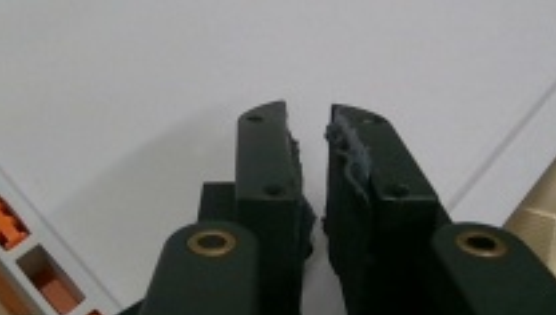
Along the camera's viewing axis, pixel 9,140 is 4.1 inches out.
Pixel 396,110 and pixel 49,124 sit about 2.7 inches from each other.
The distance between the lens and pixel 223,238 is 2.9 inches.
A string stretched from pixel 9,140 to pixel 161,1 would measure 1.6 inches.
